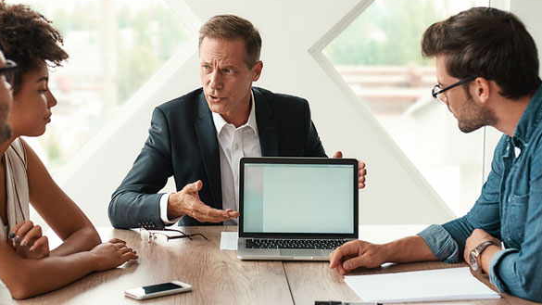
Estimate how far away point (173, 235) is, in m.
2.248
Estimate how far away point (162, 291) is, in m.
1.640
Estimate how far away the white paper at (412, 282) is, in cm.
172.1
